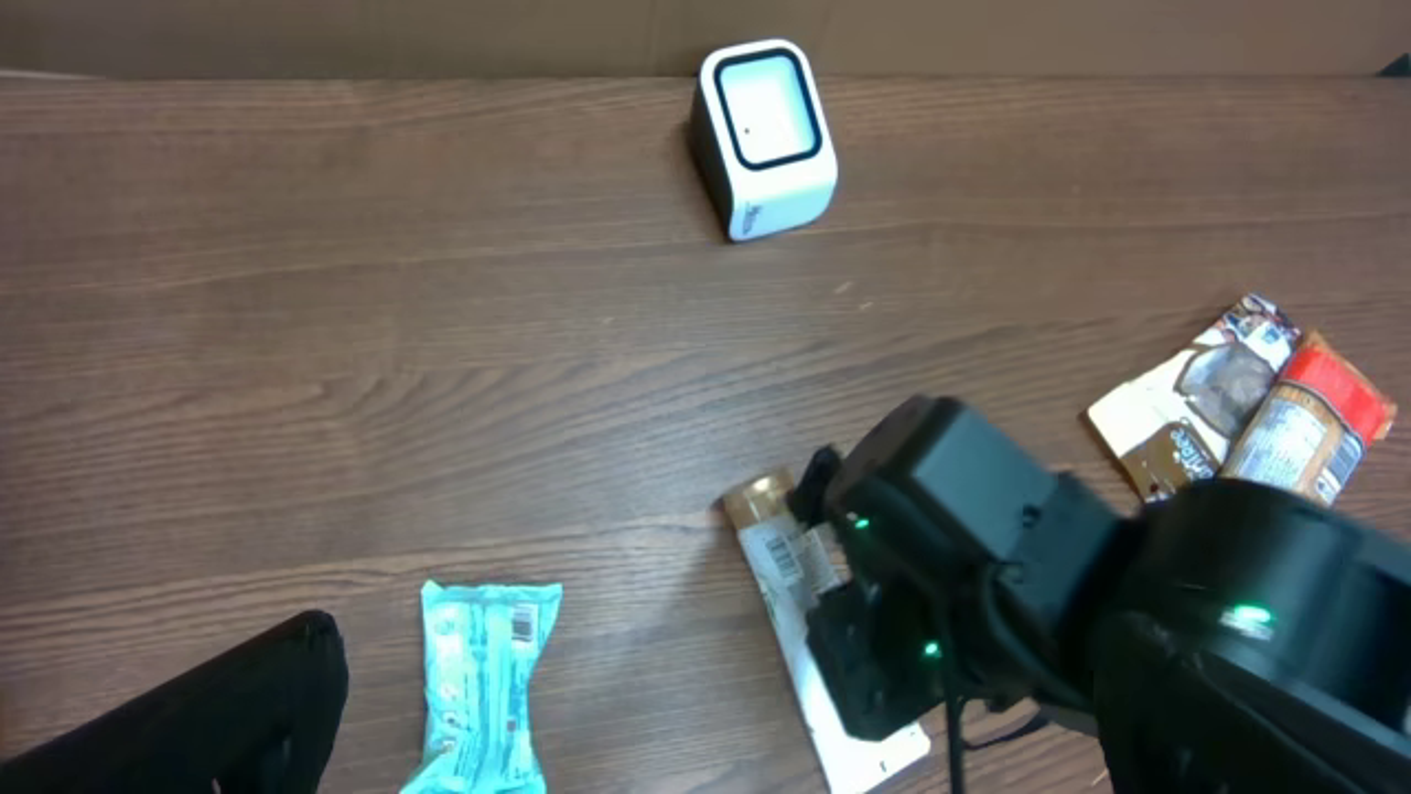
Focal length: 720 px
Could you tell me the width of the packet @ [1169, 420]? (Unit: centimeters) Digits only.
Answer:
8.2
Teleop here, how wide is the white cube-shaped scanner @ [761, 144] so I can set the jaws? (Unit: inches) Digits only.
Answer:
4.0
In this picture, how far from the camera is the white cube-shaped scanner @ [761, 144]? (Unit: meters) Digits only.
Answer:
0.529
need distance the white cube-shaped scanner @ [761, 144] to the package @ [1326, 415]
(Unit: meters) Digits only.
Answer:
0.497
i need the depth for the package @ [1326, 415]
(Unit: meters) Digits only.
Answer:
0.564
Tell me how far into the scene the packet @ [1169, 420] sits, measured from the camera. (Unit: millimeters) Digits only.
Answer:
577
